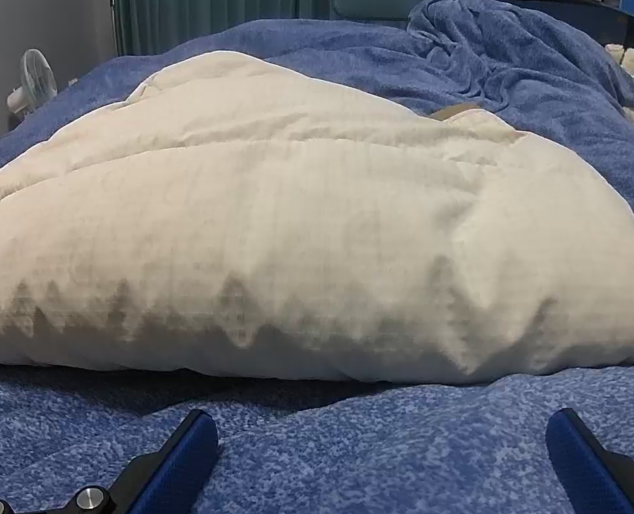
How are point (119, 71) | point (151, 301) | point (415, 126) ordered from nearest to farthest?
point (151, 301), point (415, 126), point (119, 71)

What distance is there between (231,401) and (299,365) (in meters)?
0.038

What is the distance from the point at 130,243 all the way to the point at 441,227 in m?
0.128

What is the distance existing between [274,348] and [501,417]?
84 mm

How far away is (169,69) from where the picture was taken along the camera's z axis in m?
0.420

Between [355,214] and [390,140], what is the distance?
0.257ft

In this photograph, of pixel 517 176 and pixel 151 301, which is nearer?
pixel 151 301

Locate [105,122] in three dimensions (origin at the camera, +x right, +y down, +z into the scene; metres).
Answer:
(-0.166, -0.106, 0.270)

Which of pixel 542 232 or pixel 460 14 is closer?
pixel 542 232

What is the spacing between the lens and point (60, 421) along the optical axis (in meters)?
0.158

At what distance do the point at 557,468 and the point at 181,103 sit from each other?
288mm

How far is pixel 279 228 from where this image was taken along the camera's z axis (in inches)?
6.15

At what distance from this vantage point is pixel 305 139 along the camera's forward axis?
20.7cm

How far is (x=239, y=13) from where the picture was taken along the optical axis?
211.6cm

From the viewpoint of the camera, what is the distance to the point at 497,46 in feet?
2.444

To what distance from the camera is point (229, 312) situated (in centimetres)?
14.6

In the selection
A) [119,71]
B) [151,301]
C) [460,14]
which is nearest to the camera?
[151,301]

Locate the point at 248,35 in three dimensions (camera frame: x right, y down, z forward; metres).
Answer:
(-0.193, -0.568, 0.913)

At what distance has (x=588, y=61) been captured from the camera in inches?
25.75

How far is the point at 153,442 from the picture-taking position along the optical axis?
5.12 inches

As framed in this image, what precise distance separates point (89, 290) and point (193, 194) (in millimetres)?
61

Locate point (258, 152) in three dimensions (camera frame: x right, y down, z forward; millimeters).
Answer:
(-29, -50, 188)

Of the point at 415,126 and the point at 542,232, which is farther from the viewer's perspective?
the point at 415,126
